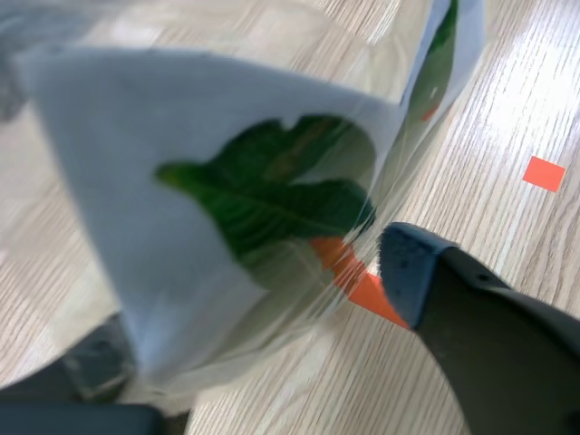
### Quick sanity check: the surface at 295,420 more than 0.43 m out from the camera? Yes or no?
No

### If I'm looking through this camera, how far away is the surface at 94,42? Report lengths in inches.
The surface at 94,42 sits about 13.4 in away.

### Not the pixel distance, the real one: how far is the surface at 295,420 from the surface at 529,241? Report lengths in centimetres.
Around 17.2 cm.

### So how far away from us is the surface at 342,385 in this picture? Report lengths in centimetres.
Around 20.0 cm.

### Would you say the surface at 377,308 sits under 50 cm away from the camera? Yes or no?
Yes

